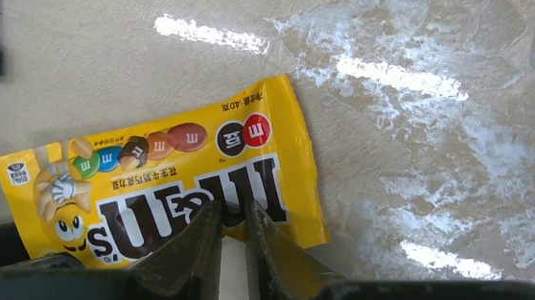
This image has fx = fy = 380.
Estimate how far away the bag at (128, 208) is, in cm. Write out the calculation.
Physical size ≈ 12.5 cm
Edge pixels: (23, 240), (311, 155)
Size in pixels = sqrt((311 - 23)^2 + (240 - 155)^2) = 300 px
Distance from the camera = focal length * physical size / size in pixels = 380 * 12.5 / 300 = 15.8 cm
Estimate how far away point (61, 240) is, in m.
0.153
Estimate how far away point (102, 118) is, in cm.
16.9
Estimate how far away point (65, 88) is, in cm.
17.2
